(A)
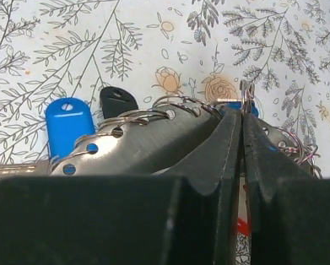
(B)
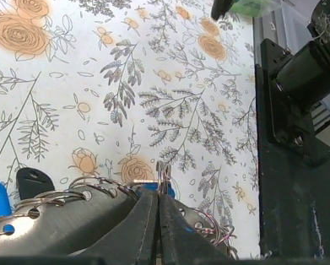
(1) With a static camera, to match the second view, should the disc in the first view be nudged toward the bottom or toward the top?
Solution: Toward the bottom
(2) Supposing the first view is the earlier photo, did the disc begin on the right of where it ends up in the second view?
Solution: Yes
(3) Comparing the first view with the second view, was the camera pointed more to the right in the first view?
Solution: No
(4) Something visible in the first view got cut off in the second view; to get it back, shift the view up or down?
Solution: Down
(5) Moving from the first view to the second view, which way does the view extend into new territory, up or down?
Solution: Up
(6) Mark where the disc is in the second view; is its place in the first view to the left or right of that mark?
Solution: Right
